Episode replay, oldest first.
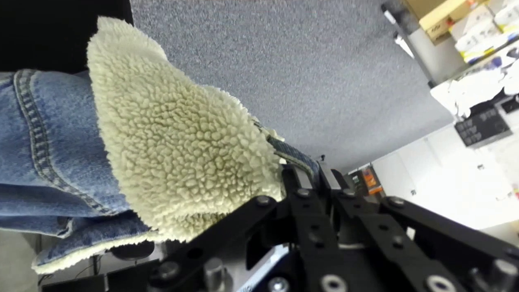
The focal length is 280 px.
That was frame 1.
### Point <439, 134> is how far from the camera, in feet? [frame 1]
Approx. 18.9 feet

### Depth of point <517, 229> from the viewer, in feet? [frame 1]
Approx. 16.2 feet

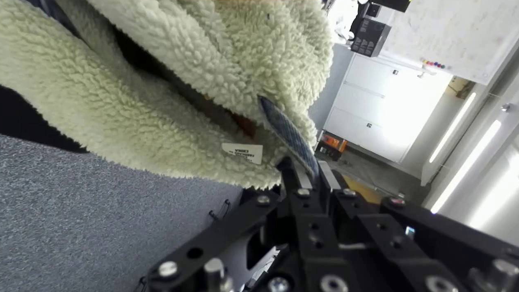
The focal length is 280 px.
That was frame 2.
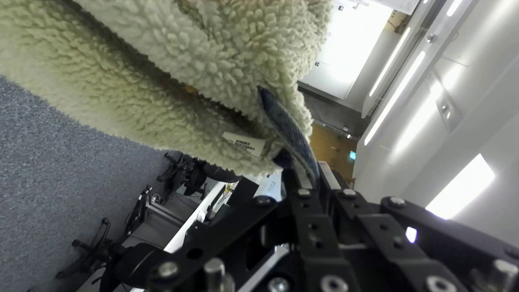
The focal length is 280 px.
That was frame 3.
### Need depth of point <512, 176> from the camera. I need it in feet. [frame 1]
Approx. 6.8 feet

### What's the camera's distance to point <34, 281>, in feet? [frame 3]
Approx. 7.6 feet

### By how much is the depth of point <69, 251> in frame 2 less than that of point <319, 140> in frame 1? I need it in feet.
7.6 feet

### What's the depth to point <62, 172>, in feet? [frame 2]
Approx. 5.0 feet

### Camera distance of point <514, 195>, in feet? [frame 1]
Approx. 6.7 feet

